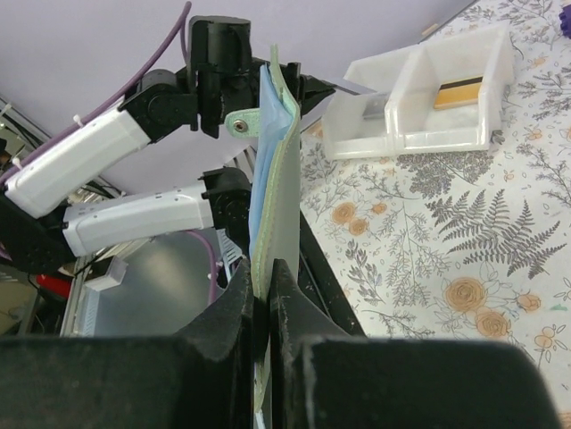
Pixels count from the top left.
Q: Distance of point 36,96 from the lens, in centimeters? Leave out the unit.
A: 68.6
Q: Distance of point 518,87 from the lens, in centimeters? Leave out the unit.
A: 54.2
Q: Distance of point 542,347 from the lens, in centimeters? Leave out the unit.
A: 34.6
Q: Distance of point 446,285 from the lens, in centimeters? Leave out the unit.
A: 42.8
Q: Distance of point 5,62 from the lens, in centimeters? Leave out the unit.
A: 64.1
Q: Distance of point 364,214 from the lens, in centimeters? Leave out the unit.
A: 55.6
